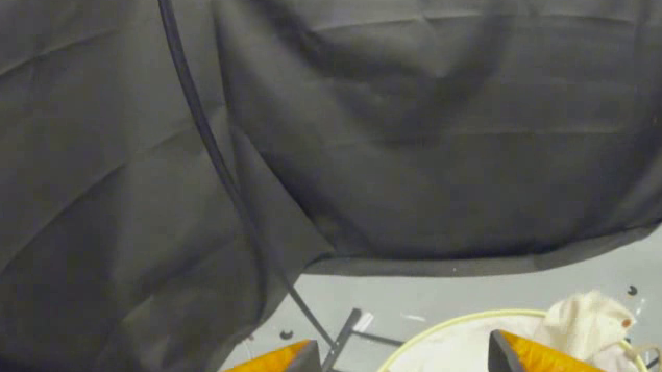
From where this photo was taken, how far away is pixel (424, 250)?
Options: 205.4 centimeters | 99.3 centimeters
99.3 centimeters
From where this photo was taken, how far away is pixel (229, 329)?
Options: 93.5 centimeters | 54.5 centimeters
93.5 centimeters
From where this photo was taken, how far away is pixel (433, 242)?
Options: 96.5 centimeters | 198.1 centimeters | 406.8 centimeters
96.5 centimeters
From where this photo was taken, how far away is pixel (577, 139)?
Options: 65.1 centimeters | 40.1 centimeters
65.1 centimeters
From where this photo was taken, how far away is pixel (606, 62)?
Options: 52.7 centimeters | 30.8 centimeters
52.7 centimeters
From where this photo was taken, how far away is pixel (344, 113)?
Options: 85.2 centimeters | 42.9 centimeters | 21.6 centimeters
85.2 centimeters
